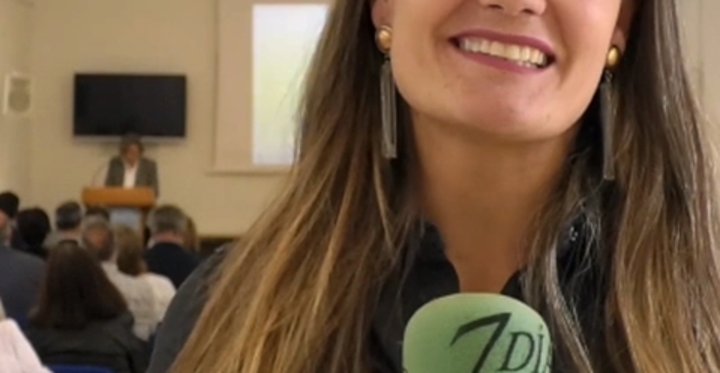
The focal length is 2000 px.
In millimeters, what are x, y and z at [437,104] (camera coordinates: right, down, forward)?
(69, -74, 1786)

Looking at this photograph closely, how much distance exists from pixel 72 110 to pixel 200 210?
1.87m

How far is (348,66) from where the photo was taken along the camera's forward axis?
196cm

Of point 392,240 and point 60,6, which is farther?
point 60,6

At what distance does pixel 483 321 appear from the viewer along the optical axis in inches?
62.2

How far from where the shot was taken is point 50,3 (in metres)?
22.9

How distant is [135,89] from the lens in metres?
22.8

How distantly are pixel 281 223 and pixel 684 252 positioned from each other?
0.39 meters

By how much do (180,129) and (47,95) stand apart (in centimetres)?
158

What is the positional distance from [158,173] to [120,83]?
44.5 inches

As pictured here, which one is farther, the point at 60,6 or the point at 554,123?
the point at 60,6

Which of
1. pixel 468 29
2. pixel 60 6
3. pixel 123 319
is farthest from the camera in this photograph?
pixel 60 6

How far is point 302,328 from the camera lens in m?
1.84

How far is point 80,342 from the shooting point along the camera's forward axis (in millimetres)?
9375

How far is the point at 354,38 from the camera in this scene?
196 cm

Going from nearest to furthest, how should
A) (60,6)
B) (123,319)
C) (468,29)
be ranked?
(468,29) → (123,319) → (60,6)

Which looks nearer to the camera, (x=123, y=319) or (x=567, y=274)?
(x=567, y=274)

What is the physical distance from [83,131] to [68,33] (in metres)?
1.18

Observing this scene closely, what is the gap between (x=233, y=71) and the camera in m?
23.1

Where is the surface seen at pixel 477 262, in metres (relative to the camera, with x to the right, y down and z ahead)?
(0.11, 0.07, 1.91)

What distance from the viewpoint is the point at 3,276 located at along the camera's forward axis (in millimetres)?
10653

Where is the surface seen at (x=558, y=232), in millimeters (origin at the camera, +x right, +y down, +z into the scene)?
(183, 43, 1843)

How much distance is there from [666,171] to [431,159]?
226mm
